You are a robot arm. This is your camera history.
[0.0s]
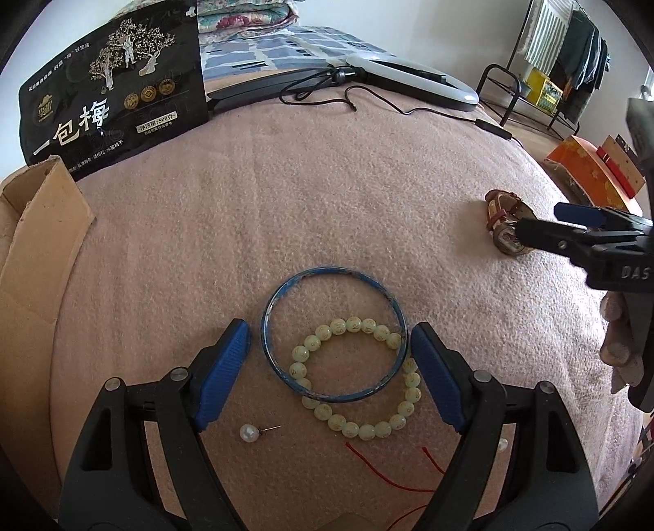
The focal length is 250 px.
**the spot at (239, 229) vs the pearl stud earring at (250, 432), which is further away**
spot at (239, 229)

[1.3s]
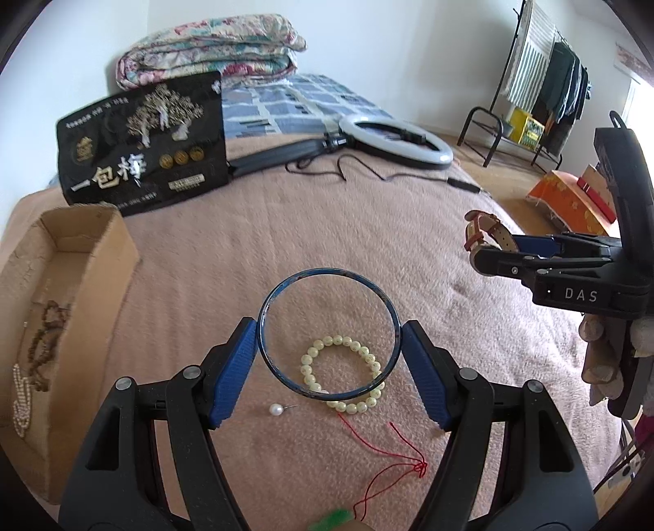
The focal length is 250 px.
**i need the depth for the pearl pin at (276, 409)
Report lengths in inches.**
5.5

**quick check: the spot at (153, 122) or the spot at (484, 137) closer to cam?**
spot at (153, 122)

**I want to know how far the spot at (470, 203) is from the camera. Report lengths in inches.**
14.2

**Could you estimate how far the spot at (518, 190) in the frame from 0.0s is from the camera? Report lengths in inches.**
8.1

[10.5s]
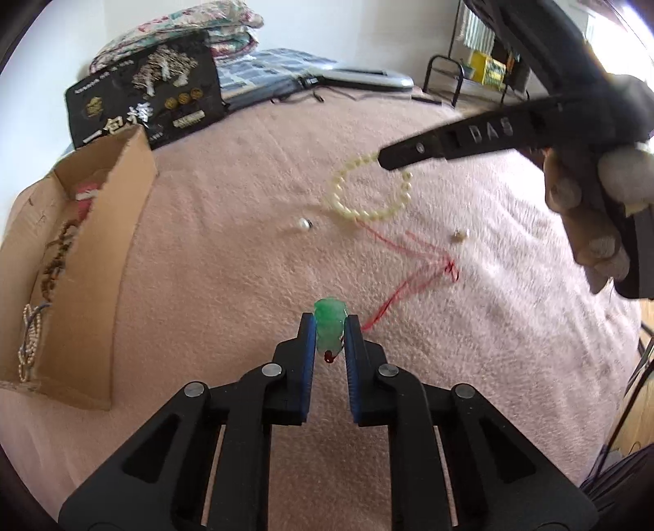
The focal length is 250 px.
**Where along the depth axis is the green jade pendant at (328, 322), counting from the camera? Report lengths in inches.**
4.6

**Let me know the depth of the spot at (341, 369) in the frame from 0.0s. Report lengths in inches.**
4.2

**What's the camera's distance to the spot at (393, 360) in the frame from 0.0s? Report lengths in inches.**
4.4

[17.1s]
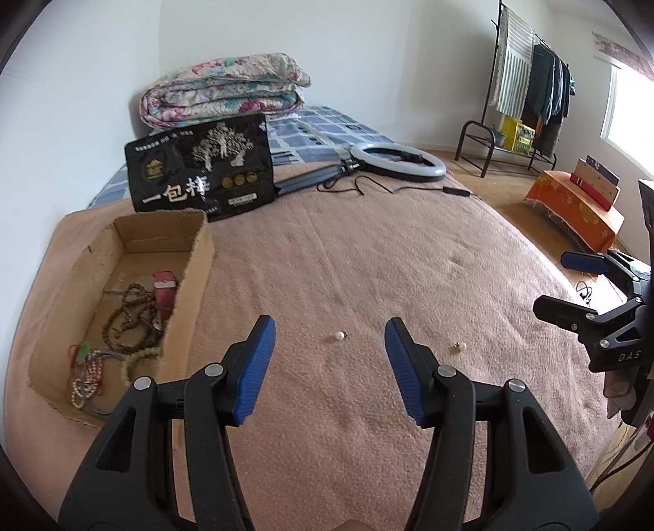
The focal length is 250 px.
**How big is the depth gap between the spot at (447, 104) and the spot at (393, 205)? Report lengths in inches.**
46.5

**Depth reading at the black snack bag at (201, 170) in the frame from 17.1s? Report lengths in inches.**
13.2

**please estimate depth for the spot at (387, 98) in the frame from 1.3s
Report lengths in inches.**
56.1

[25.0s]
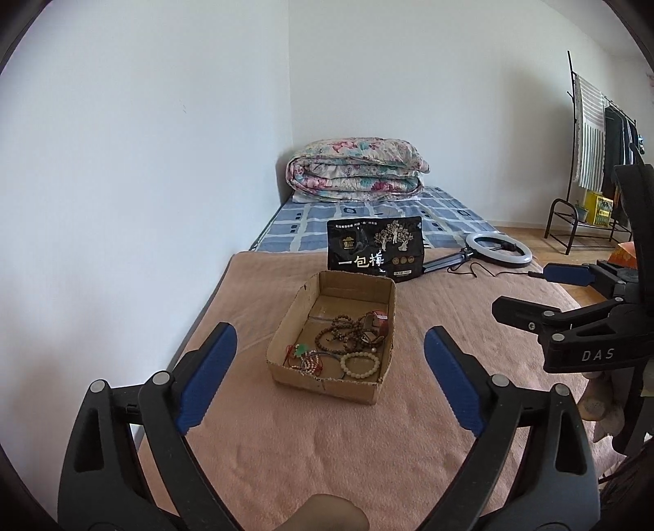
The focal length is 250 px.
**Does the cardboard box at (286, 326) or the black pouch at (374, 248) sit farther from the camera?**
black pouch

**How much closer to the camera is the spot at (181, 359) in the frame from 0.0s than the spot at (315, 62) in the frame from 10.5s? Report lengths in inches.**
24.5

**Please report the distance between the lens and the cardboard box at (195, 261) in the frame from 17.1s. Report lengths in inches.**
8.8

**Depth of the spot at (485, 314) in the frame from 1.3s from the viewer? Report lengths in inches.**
8.6

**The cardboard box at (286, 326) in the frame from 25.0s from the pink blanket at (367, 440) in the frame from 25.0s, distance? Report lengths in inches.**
8.8

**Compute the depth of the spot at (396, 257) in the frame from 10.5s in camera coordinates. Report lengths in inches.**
6.6

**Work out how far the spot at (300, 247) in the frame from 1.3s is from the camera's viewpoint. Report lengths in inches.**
9.6

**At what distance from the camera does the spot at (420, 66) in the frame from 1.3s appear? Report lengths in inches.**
49.5

